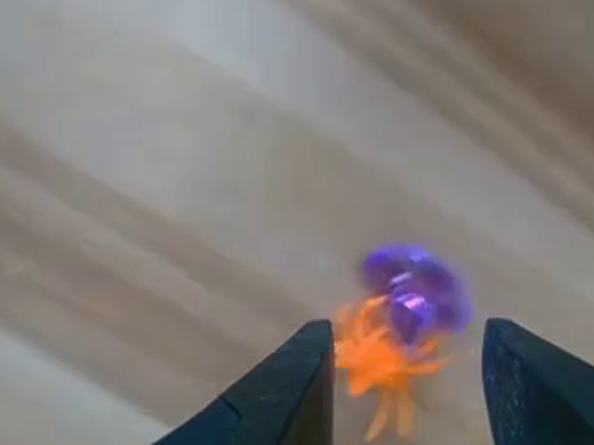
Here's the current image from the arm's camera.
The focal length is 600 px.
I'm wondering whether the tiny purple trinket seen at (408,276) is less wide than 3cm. yep
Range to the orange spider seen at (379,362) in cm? 13.3cm.
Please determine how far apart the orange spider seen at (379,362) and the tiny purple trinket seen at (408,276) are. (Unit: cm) Around 2.3cm.
